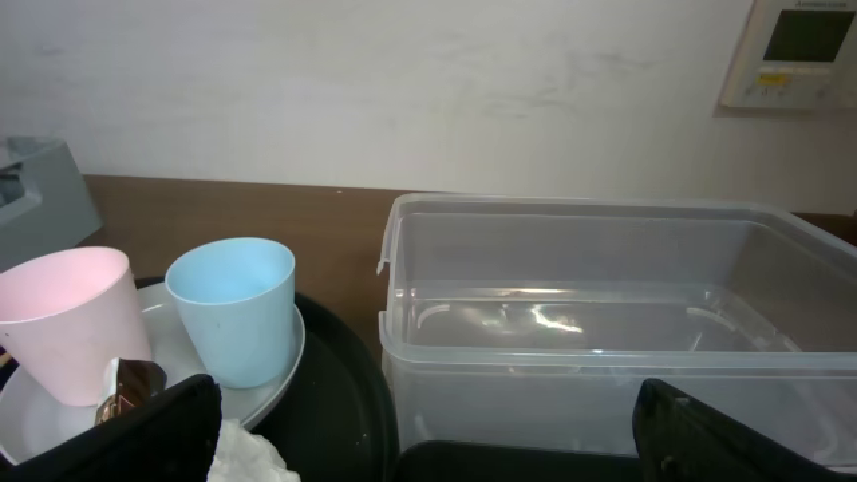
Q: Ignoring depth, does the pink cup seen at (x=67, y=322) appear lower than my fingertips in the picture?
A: No.
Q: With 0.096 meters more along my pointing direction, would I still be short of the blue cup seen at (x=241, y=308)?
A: Yes.
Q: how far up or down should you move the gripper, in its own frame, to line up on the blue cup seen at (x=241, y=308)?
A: 0.067 meters down.
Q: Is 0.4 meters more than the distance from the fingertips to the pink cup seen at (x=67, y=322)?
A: Yes.
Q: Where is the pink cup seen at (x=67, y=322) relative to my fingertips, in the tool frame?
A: 0.197 meters to the left, 0.068 meters down, 0.123 meters forward.
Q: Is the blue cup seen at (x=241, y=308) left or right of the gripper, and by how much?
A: 0.105 meters to the left.
